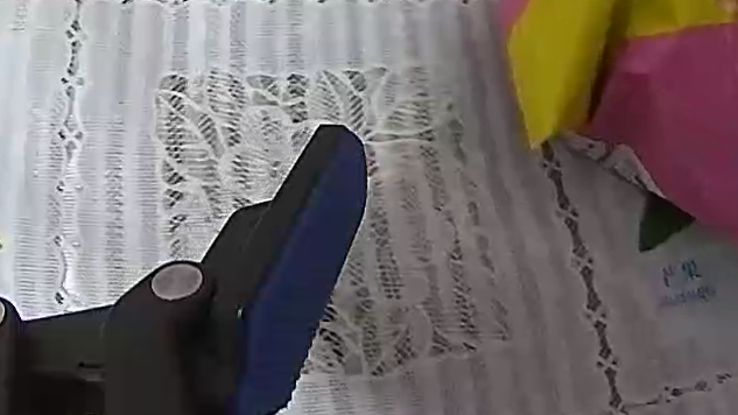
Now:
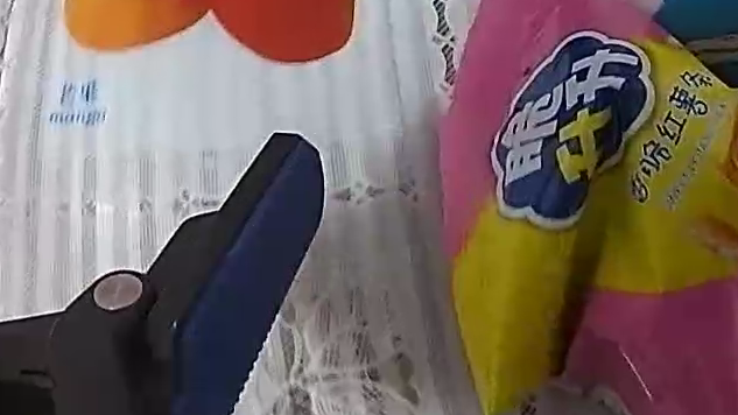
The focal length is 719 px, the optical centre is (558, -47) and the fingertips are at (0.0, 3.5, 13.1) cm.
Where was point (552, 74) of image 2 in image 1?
out of view
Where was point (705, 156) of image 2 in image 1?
out of view
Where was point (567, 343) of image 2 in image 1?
[601, 86]
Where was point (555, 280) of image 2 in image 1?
[598, 28]
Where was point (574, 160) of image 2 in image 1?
out of view
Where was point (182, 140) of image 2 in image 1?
out of view
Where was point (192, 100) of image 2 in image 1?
out of view
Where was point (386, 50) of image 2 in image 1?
out of view
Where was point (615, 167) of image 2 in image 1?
out of view
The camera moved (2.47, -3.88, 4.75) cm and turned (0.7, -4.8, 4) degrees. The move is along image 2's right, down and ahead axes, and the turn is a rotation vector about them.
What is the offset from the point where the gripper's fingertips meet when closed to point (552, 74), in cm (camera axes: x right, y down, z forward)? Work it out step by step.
Same point in image 1: out of view, so can't triangulate
Depth ~ 13.0 cm
Right of the camera = (x - centre x) * depth / focal length = (552 - 558) * 13.0 / 719 = -0.1 cm
Down from the camera = (y - centre y) * depth / focal length = (74 - (-47)) * 13.0 / 719 = 2.2 cm
Offset = (right, down, depth) - fingertips = (-0.1, 2.2, 13.0) - (0.0, 3.5, 13.1) = (-0.1, -1.3, -0.1) cm
Would closing now pinch that exact spot? maybe
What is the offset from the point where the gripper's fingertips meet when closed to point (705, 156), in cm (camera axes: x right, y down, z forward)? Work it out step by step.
Same point in image 1: out of view, so can't triangulate
Depth ~ 11.2 cm
Right of the camera ~ 2.4 cm
Down from the camera ~ 3.3 cm
Offset = (right, down, depth) - fingertips = (2.4, 3.3, 11.2) - (0.0, 3.5, 13.1) = (2.4, -0.2, -1.9) cm
Would closing now pinch that exact spot? maybe
